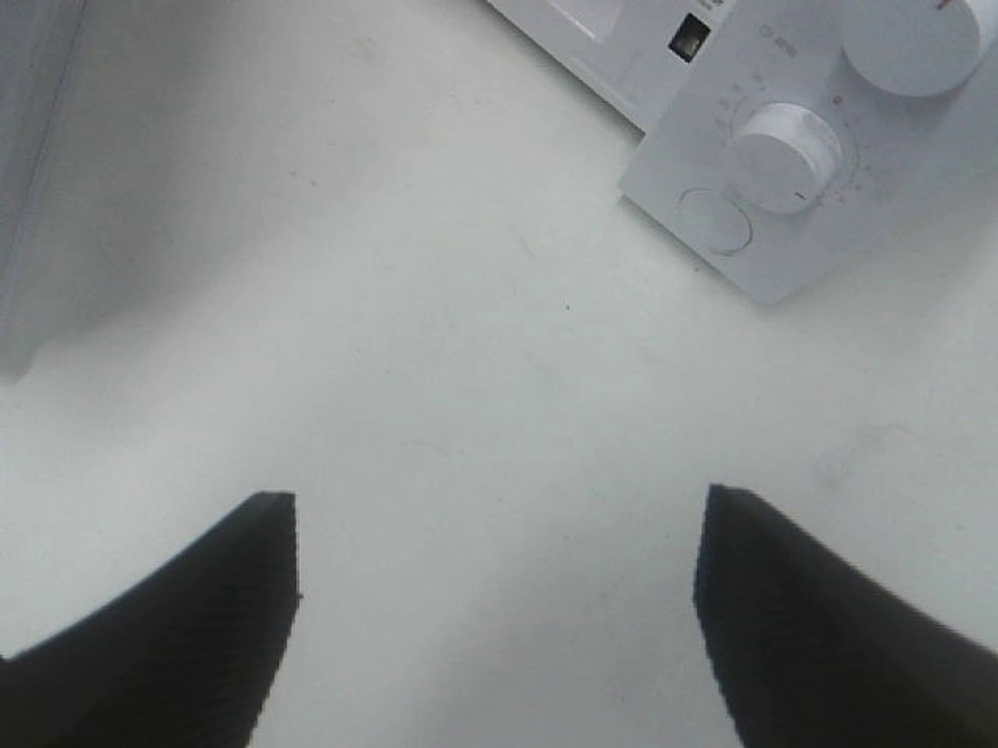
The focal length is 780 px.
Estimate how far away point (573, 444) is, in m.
0.360
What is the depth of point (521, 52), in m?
0.415
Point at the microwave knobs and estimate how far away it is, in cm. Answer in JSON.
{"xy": [788, 148], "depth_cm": 27.4}
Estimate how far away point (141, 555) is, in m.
0.319
